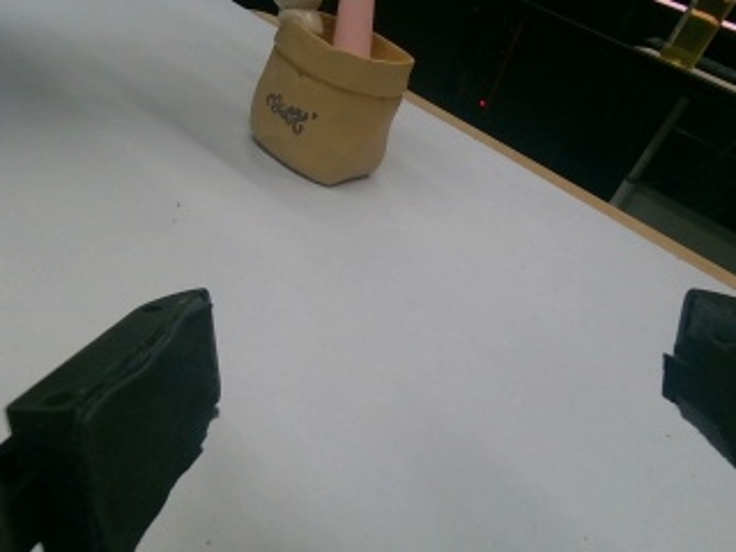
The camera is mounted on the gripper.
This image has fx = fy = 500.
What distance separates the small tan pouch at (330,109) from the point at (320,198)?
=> 0.049 metres
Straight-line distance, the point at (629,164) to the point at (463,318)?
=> 1.537 metres
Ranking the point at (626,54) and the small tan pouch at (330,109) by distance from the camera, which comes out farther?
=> the point at (626,54)
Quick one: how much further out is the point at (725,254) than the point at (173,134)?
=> 1.162 metres
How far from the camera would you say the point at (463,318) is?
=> 0.232 metres
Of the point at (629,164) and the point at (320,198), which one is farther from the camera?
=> the point at (629,164)
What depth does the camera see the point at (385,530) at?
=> 0.143 metres
